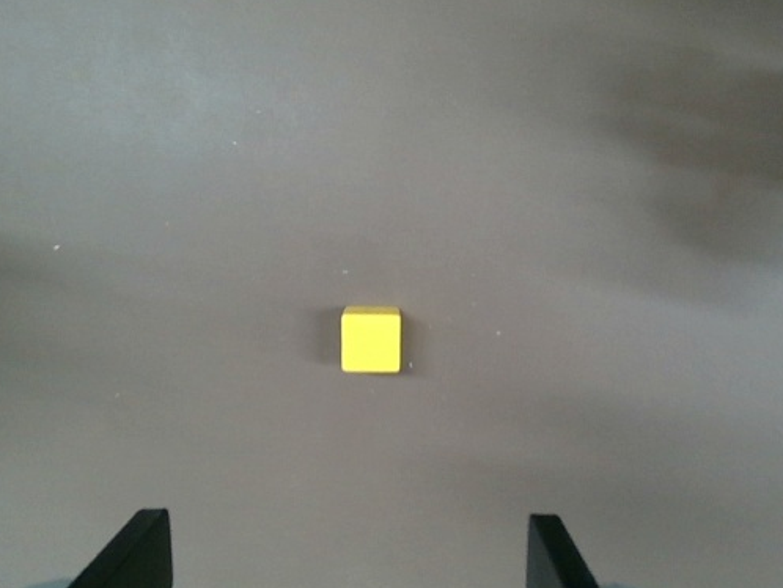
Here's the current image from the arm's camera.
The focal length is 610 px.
(1) How far does the hand have to reach forward to get level with the yellow block near (371, 329)?
Solution: Approx. 359 millimetres
